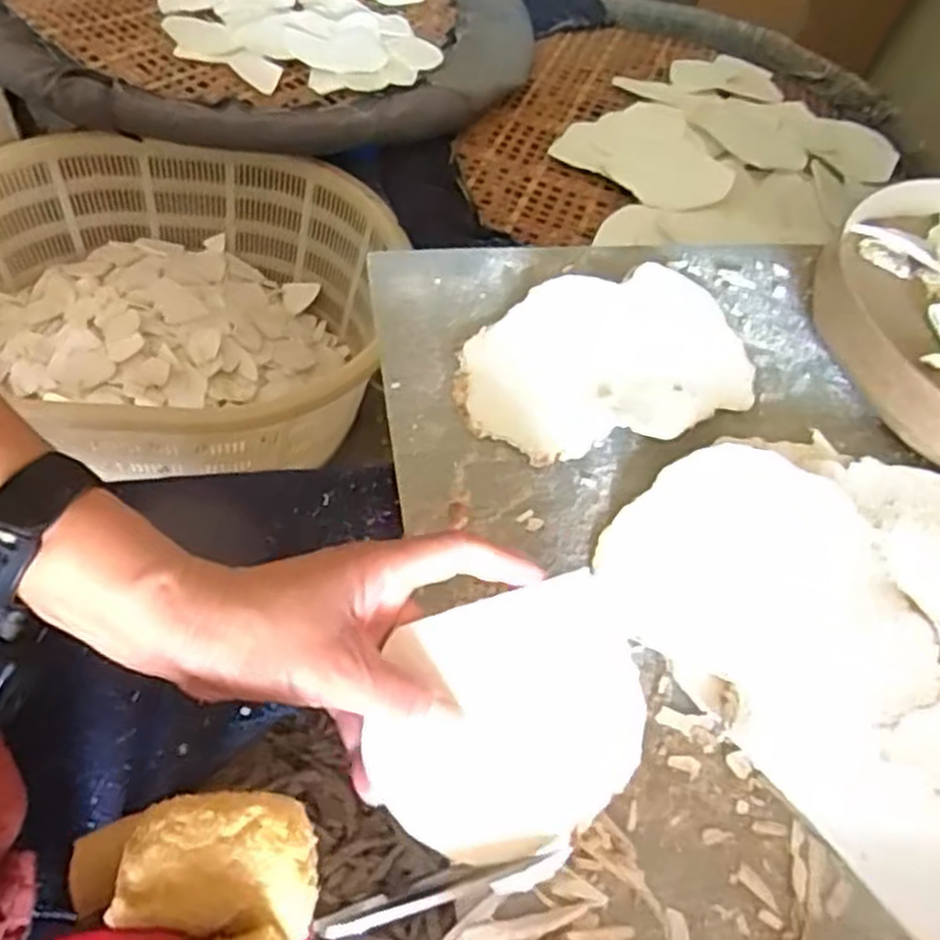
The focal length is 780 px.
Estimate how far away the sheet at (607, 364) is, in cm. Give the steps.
Opposite edges: (458, 392), (737, 335)
Physical size: about 17.7 cm
Size in pixels = sqrt((737 - 458)^2 + (392 - 335)^2) = 285 px
Distance = focal length * physical size / size in pixels = 780 * 17.7 / 285 = 48.4 cm
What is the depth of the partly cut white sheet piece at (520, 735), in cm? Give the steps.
Opposite edges: (366, 773), (641, 681)
Physical size: about 11.6 cm
Size in pixels = sqrt((641 - 366)^2 + (773 - 681)^2) = 290 px
Distance = focal length * physical size / size in pixels = 780 * 11.6 / 290 = 31.2 cm
